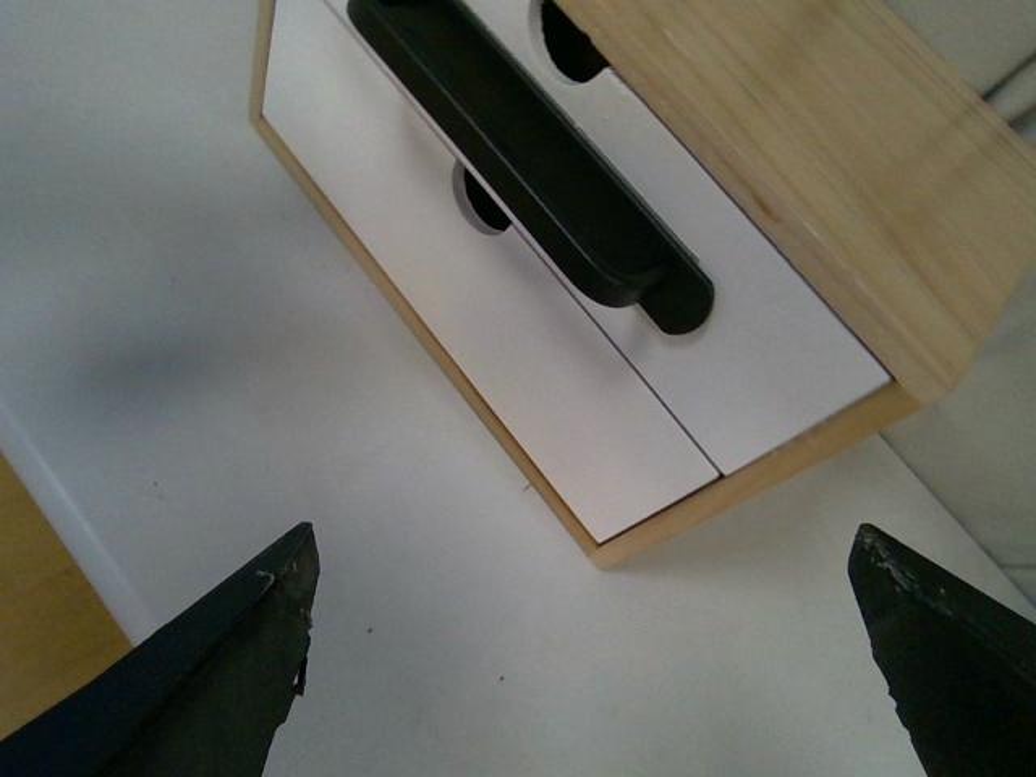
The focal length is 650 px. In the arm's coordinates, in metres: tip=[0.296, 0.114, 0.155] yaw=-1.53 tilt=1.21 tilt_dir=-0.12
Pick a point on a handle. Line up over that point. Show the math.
Handle: pixel (617, 251)
Going straight down, the gripper lands at: (312, 746)
Error right in the picture ~ 0.043 m
Error up in the picture ~ 0.128 m
Picture right, in the arm's axes = (cos(yaw), sin(yaw)) = (cos(-1.53), sin(-1.53)) = (0.041, -0.999)
Picture up, in the arm's axes = (-sin(yaw), cos(yaw)) = (0.999, 0.041)
Move = error right * picture right + error up * picture up = 0.043 * (0.041, -0.999) + 0.128 * (0.999, 0.041) = (0.130, -0.038) m
Goal = tip + move = (0.296, 0.114) + (0.130, -0.038) = (0.426, 0.076) m
Length of the move = sqrt(0.130**2 + (-0.038)**2) = 0.135 m
Lined up before the move (within 0.02 m)? 0.135 >= 0.02, so no
